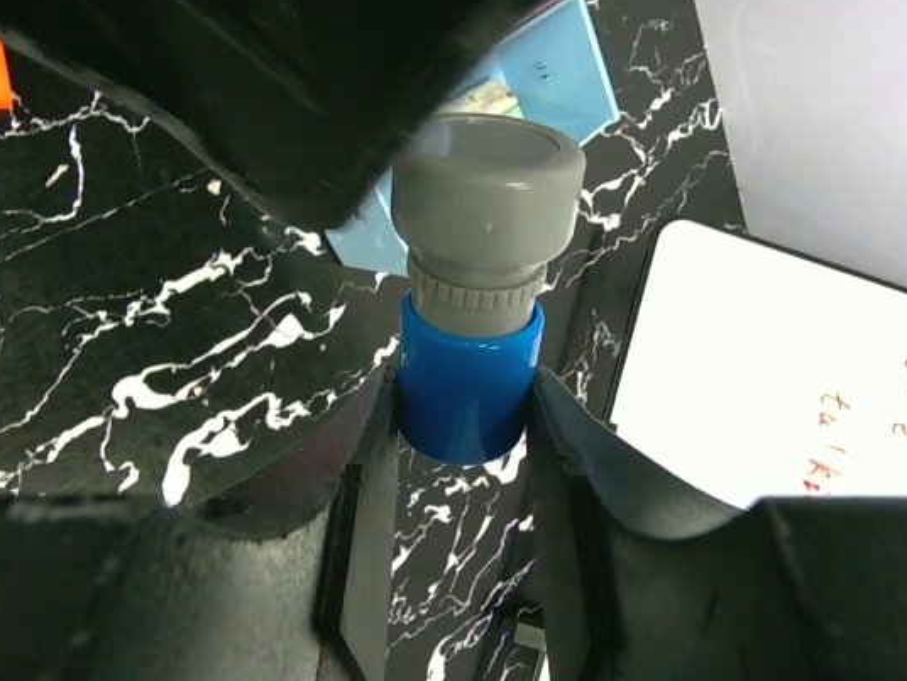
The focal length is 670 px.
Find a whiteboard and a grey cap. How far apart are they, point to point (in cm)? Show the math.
Whiteboard: at (782, 373), depth ≈ 48.7 cm
Grey cap: at (486, 185), depth ≈ 9.8 cm
Gap in the image plane ≈ 23.9 cm
Depth gap = 48.7 - 9.8 = 38.9 cm
Straight-line distance = √(gap in the image plane² + depth gap²) = √(23.9² + 38.9²) = 45.7 cm
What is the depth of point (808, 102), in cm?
54.1
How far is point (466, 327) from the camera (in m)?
0.116
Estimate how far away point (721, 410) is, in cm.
47.9
